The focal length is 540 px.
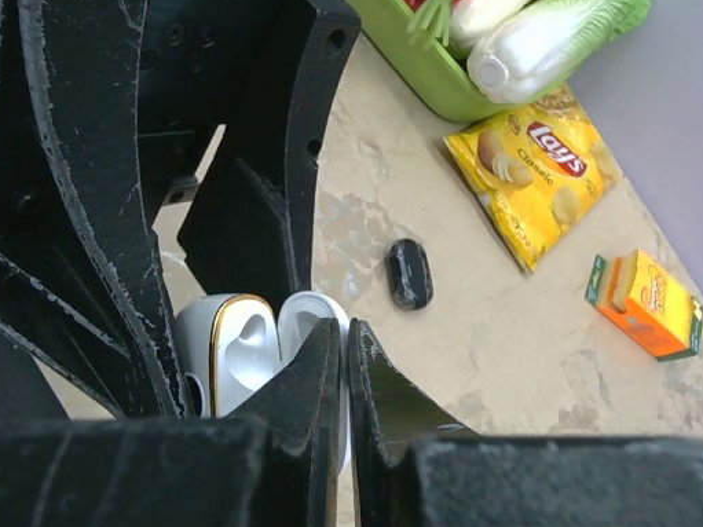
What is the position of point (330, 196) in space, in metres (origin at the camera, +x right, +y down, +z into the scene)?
(-0.019, -0.062, 0.502)

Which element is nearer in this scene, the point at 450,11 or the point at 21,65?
the point at 21,65

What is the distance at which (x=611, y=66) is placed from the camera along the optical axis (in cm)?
68.2

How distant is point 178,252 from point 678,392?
591 mm

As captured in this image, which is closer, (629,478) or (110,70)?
(629,478)

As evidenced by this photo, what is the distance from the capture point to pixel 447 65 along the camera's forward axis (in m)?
0.515

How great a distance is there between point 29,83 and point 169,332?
6.1 centimetres

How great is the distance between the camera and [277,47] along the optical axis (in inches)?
5.54

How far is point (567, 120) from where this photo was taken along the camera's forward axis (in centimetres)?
66.4

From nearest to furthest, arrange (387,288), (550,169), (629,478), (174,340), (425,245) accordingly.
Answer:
(629,478), (174,340), (387,288), (425,245), (550,169)

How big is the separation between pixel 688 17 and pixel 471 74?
0.303 m

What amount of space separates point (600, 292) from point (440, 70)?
0.311 metres

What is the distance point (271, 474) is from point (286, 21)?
0.125 metres

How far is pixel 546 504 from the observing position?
0.031 meters

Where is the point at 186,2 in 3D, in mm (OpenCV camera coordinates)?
(-38, -60, 123)

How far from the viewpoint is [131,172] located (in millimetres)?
116

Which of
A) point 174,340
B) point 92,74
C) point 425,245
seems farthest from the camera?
point 425,245

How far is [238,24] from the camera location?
135 mm

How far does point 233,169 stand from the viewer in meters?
0.159

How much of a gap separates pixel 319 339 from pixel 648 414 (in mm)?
609

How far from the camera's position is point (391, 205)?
0.530m

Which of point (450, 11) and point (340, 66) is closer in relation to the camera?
point (340, 66)

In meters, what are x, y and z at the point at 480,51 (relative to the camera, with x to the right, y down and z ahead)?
(0.116, -0.191, 0.486)
